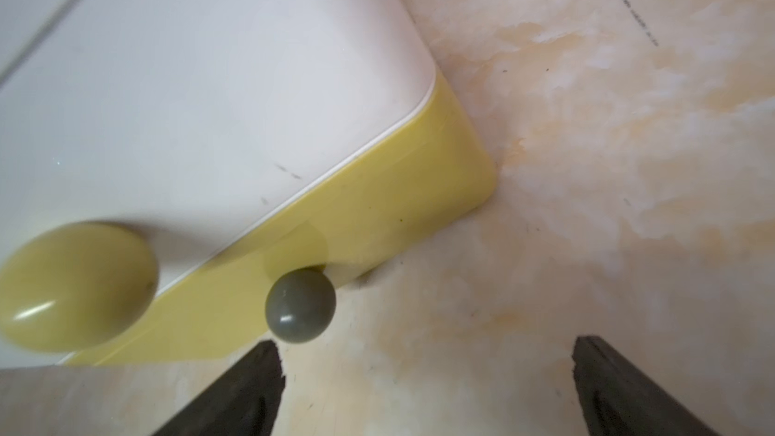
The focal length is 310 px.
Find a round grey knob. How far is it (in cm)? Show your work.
Position in the image: (299, 305)
Opposite edges: (265, 305), (335, 305)
Span in the image = 335 − 265 = 70 px
Physical span ≈ 2.8 cm
Distance = focal length × physical span / span in the image = 310 × 2.8 / 70 = 12.4 cm
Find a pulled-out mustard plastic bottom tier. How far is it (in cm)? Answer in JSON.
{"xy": [423, 175], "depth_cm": 11.2}
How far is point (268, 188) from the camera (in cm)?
8.9
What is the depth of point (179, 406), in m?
0.198
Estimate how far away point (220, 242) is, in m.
0.099
